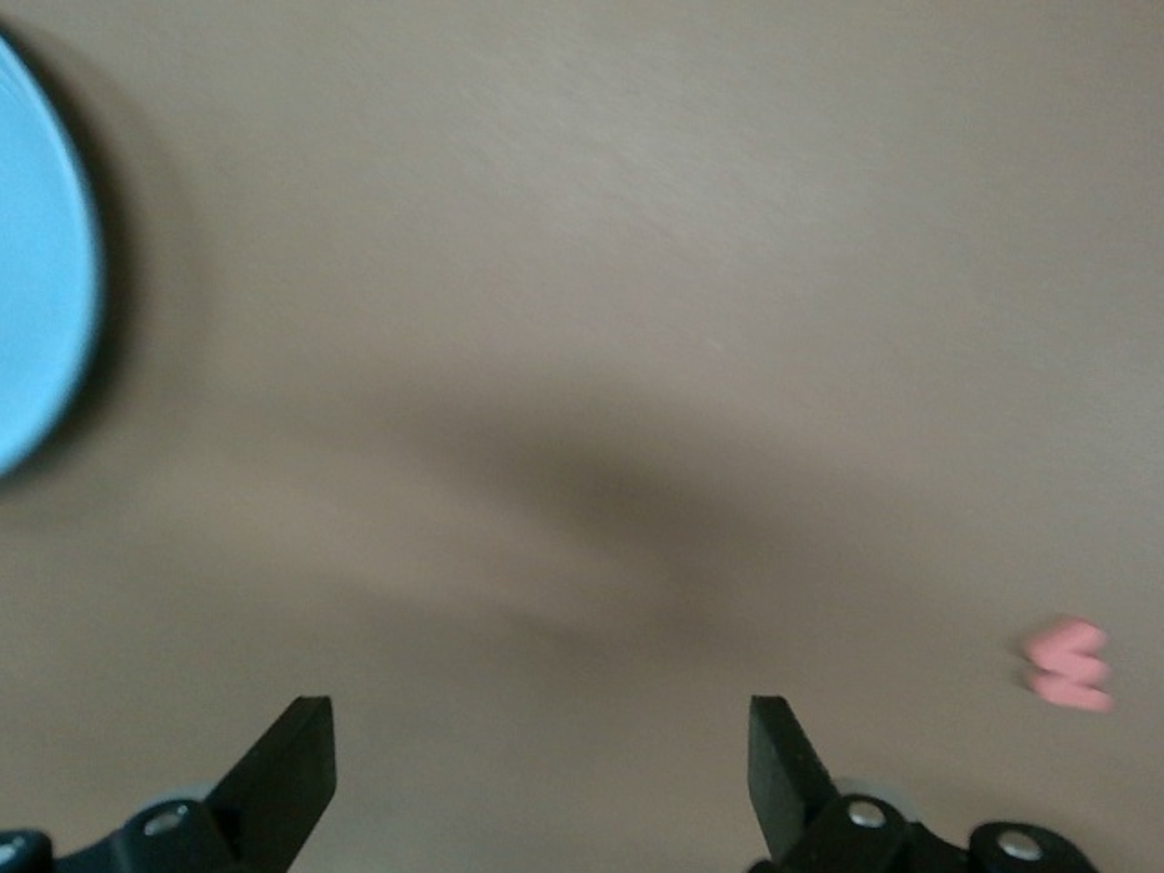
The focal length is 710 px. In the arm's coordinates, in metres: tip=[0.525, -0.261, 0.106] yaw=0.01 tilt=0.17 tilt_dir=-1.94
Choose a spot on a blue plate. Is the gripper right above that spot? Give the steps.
Blue plate: at (37, 273)
Going straight down, the gripper lands at: (578, 533)
Offset right in the image ≈ -0.198 m
Offset up in the image ≈ 0.102 m
Image right, in the arm's axes = (cos(yaw), sin(yaw)) = (cos(0.01), sin(0.01)) = (1.000, 0.010)
Image up, in the arm's axes = (-sin(yaw), cos(yaw)) = (-0.010, 1.000)
Move = offset right × image right + offset up × image up = -0.198 × (1.000, 0.010) + 0.102 × (-0.010, 1.000) = (-0.199, 0.100) m
Target = tip + move = (0.525, -0.261) + (-0.199, 0.100) = (0.326, -0.161) m
Distance to move = √((-0.199)² + 0.100²) = 0.223 m
Lined up (within 0.02 m)? 0.223 ≥ 0.02, so no
